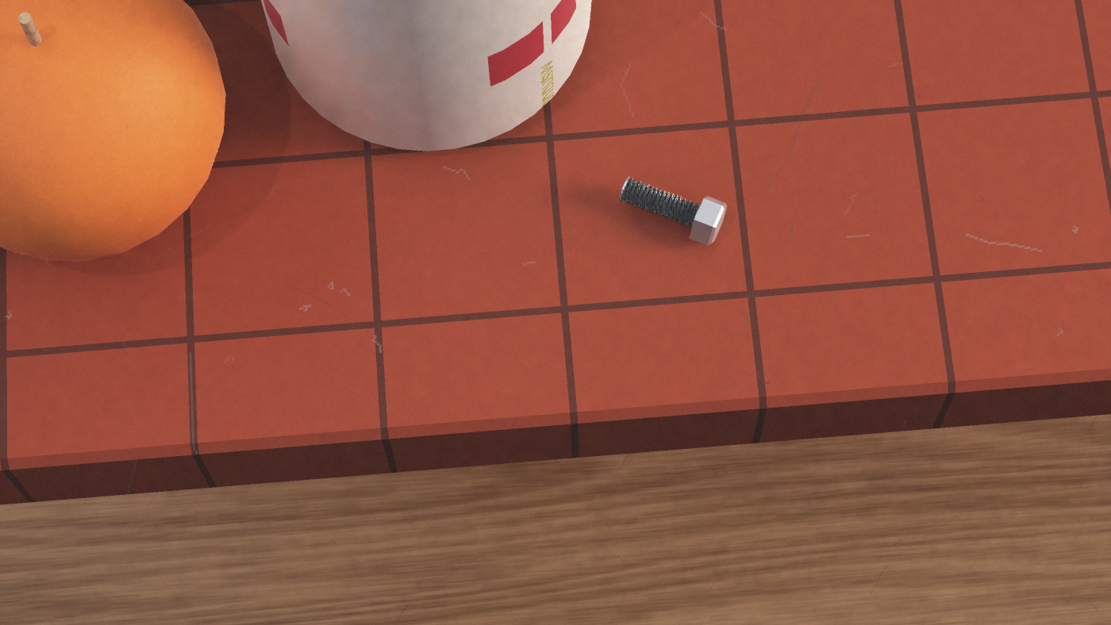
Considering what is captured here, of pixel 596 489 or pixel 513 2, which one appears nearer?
pixel 513 2

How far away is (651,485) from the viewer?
45.72 inches

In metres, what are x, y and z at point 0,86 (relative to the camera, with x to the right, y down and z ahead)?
(-0.110, -0.045, 0.487)

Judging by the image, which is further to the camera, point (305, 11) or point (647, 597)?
point (647, 597)

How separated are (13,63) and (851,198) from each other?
0.183 meters

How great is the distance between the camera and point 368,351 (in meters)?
0.530

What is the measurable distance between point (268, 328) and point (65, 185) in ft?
0.204

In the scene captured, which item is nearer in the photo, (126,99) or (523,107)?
(126,99)

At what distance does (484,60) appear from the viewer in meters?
0.503

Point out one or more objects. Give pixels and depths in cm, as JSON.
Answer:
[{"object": "bolt", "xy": [678, 208], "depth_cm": 53.3}]

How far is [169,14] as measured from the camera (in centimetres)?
50.3

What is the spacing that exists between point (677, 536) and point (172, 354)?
0.645 metres

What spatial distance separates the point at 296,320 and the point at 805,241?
11.2cm

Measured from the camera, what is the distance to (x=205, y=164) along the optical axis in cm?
51.3

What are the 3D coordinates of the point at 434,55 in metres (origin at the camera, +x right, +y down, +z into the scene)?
(-0.024, -0.052, 0.495)

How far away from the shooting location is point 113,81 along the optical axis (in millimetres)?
489

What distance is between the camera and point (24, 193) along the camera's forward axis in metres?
0.491

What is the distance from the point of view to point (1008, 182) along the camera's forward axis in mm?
541
